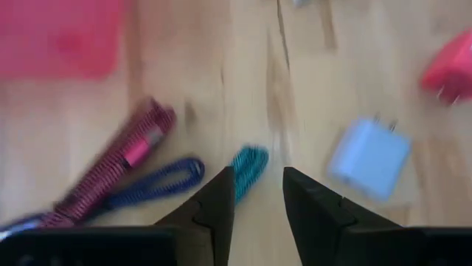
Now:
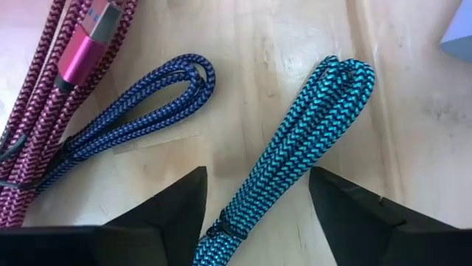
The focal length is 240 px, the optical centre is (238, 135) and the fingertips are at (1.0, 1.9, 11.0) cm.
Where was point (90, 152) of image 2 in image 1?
[118, 204]
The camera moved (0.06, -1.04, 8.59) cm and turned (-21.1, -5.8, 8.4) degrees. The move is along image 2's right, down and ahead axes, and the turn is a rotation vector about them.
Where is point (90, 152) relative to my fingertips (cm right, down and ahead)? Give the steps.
Same point in image 1: (118, 204)
Lens distortion: small
With the camera's turn undone = (118, 204) rotated by (21.1, 5.8, -8.4) degrees = (156, 127)
Parallax in x = 156 - 90 = 66 px
Pixels from centre = 156 - 238 = -82 px
Depth = (focal length * move right - pixels from centre * move ahead) / parallax = (240 * 0.06 - (-82) * 8.59) / 66 = (14.4 - (-704.38)) / 66 = 718.78 / 66 = 10.9 cm
Right of the camera = (x - centre x) * depth / focal length = (90 - 238) * 10.9 / 240 = -6.7 cm
Down from the camera = (y - centre y) * depth / focal length = (152 - 135) * 10.9 / 240 = 0.8 cm
Offset = (right, down, depth) - fingertips = (-6.7, 0.8, 10.9) - (1.0, 1.9, 11.0) = (-7.7, -1.1, -0.1) cm
Between the fingers? no
